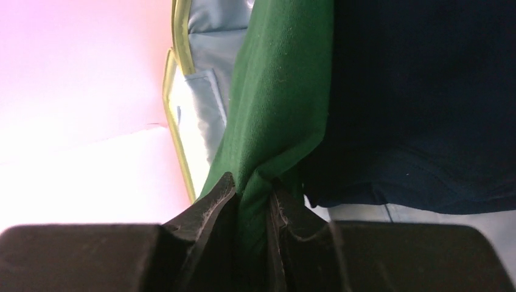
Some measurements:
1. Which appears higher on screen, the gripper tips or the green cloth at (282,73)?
The green cloth at (282,73).
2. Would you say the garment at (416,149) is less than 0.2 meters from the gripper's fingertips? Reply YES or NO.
YES.
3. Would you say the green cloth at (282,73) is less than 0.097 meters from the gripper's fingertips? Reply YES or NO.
YES.
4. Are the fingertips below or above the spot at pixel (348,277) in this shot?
Above.
